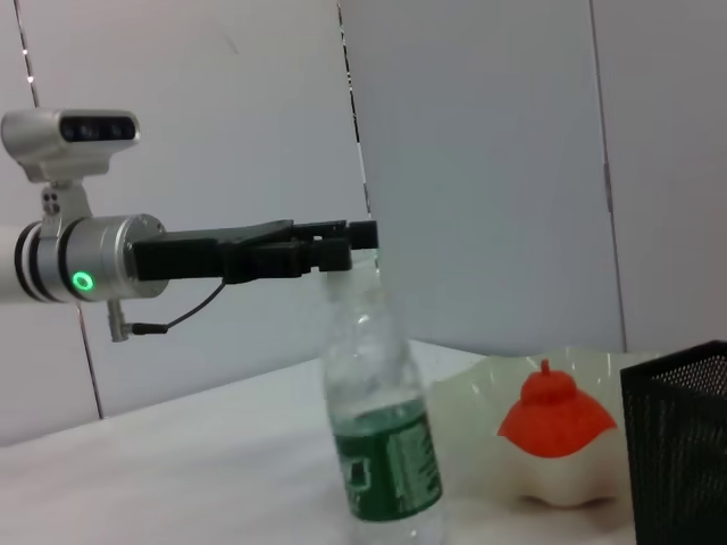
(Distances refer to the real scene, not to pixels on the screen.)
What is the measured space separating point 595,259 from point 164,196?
50.8 centimetres

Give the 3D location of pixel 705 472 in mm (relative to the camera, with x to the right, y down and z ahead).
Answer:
(153, 91, 317)

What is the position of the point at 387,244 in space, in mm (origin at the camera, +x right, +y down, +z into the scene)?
(24, -41, 969)

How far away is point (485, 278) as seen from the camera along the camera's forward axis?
0.818m

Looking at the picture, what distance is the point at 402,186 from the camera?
0.913 meters

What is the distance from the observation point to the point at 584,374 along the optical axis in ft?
1.890

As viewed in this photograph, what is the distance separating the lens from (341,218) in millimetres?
966

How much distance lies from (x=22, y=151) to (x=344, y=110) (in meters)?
0.584

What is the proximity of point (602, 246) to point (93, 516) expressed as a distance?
1.668 ft

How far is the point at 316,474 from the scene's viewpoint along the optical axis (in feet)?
1.818

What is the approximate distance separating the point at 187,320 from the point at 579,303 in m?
0.474

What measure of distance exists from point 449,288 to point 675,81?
0.381 m

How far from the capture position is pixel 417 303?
939mm

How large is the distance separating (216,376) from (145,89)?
0.365m

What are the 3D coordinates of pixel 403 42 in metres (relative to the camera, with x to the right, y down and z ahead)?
(0.040, -0.287, 0.858)

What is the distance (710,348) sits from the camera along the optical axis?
375 mm

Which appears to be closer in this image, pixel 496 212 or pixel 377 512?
pixel 377 512

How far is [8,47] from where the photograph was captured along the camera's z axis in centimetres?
74.9

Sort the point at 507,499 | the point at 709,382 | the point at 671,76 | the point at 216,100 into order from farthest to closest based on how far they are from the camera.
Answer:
the point at 216,100, the point at 671,76, the point at 507,499, the point at 709,382

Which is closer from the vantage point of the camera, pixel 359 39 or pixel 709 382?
pixel 709 382

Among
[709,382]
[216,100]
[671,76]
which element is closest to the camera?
[709,382]

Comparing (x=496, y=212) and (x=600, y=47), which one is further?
(x=496, y=212)

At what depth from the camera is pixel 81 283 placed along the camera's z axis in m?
0.440
